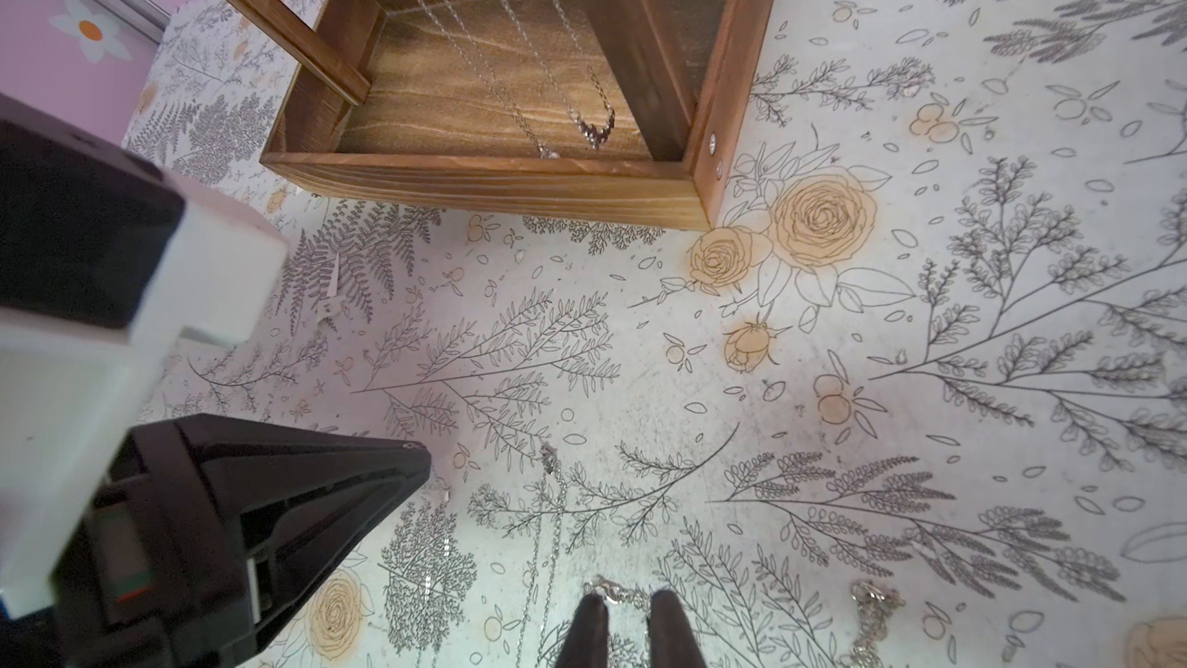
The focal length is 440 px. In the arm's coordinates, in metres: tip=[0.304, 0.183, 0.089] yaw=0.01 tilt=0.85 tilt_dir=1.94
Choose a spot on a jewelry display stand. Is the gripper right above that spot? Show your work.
Jewelry display stand: at (397, 127)
Spot straight below the gripper: (696, 588)
Gap right in the picture ≈ -0.188 m
Gap up in the picture ≈ 0.249 m
Picture right, in the arm's axes = (cos(yaw), sin(yaw)) = (cos(0.01), sin(0.01)) = (1.000, 0.010)
Picture up, in the arm's axes = (-sin(yaw), cos(yaw)) = (-0.010, 1.000)
Move = gap right × picture right + gap up × picture up = -0.188 × (1.000, 0.010) + 0.249 × (-0.010, 1.000) = (-0.190, 0.247) m
New position = tip + move = (0.304, 0.183) + (-0.190, 0.247) = (0.114, 0.430) m
Length of the move = √((-0.190)² + 0.247²) = 0.312 m
Lined up (within 0.02 m)? 0.312 ≥ 0.02, so no
